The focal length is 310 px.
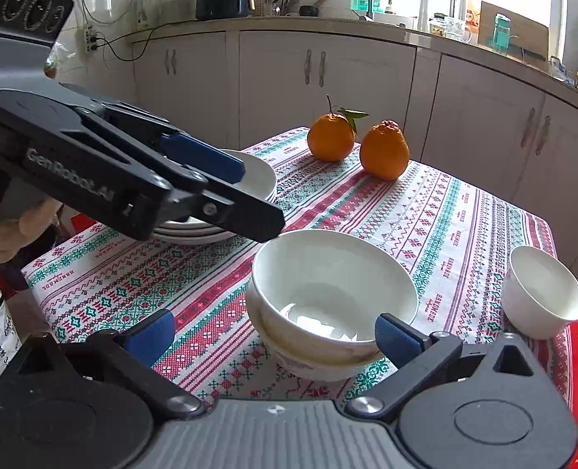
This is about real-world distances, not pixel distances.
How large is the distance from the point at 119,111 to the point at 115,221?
0.099m

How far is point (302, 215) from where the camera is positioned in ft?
1.233

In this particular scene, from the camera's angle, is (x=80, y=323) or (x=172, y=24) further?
(x=172, y=24)

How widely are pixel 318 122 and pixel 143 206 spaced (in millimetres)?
453

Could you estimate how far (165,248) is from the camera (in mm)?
311

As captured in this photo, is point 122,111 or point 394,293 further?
point 394,293

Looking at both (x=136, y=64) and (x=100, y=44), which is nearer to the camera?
(x=100, y=44)

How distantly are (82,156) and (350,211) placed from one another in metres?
0.348

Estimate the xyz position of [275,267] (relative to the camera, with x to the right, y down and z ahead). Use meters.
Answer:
(-0.009, 0.022, 0.203)

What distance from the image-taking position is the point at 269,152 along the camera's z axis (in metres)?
0.525

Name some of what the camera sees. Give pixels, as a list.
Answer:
- small white bowl [543,292]

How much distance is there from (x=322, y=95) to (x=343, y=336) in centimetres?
110.0

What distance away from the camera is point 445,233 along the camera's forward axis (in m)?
0.373

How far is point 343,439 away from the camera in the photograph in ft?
0.152

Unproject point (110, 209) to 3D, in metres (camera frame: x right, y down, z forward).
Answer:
(-0.053, -0.008, 0.082)

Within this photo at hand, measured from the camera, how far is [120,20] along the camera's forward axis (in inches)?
51.22

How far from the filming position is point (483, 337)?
0.791ft

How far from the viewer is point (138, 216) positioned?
3.37 inches
